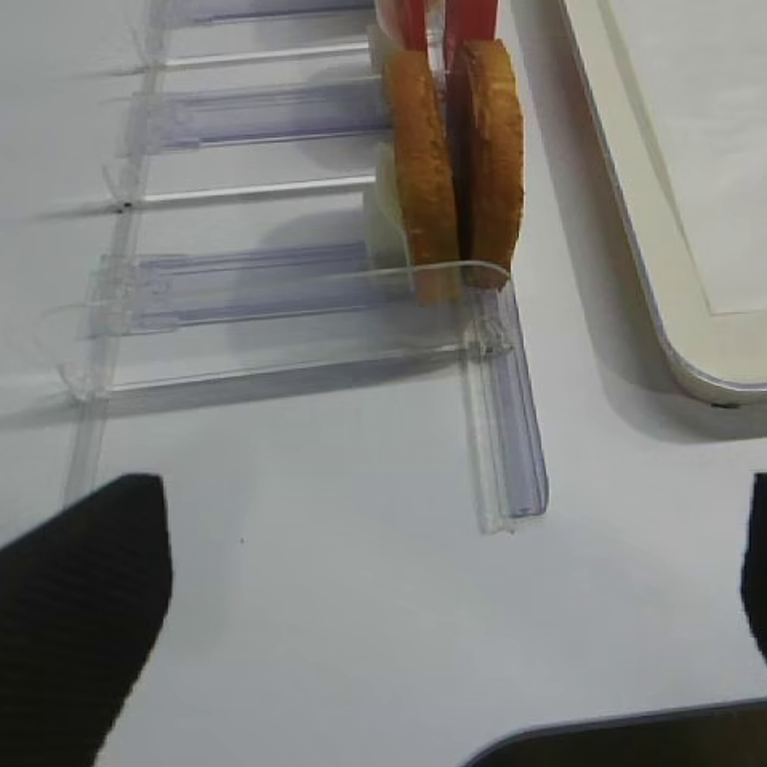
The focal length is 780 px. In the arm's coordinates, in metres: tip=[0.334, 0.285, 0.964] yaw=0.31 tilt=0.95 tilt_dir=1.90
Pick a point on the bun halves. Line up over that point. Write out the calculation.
Bun halves: pixel (493, 152)
Going straight down, the gripper lands at: (469, 707)
Error right in the picture ≈ 0.011 m
Error up in the picture ≈ 0.159 m
Picture right, in the arm's axes = (cos(yaw), sin(yaw)) = (cos(0.31), sin(0.31)) = (0.952, 0.305)
Picture up, in the arm's axes = (-sin(yaw), cos(yaw)) = (-0.305, 0.952)
Move = error right × picture right + error up × picture up = 0.011 × (0.952, 0.305) + 0.159 × (-0.305, 0.952) = (-0.038, 0.155) m
Target = tip + move = (0.334, 0.285) + (-0.038, 0.155) = (0.296, 0.440) m
Distance to move = √((-0.038)² + 0.155²) = 0.160 m
Lined up before the move (within 0.02 m)? 0.160 ≥ 0.02, so no
